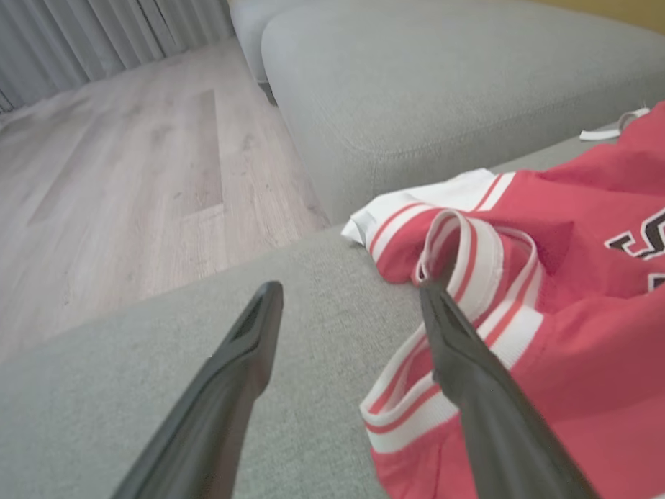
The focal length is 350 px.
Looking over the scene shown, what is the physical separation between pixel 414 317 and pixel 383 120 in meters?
0.335

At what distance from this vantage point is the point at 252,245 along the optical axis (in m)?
0.899

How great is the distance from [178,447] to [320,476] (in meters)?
0.109

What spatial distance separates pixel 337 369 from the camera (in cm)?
18.5

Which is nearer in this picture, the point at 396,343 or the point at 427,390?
the point at 427,390

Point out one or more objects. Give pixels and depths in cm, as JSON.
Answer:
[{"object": "garment", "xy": [609, 334], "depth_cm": 12.3}]

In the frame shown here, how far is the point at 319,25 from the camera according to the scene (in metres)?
0.868

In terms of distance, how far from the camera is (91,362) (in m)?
0.250

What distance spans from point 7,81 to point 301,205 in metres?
3.172

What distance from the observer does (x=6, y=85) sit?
2.723 m

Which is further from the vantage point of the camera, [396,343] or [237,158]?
[237,158]

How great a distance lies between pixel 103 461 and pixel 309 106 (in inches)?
22.40

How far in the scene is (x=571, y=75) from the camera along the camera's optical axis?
0.445m

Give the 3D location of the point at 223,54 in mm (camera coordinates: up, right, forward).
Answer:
(1373, -764, 2540)

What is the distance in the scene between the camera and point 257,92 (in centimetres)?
176.3

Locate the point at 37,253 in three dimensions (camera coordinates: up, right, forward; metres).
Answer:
(-0.014, -0.914, 1.108)

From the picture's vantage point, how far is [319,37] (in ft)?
2.621

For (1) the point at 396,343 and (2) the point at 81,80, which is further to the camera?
(2) the point at 81,80
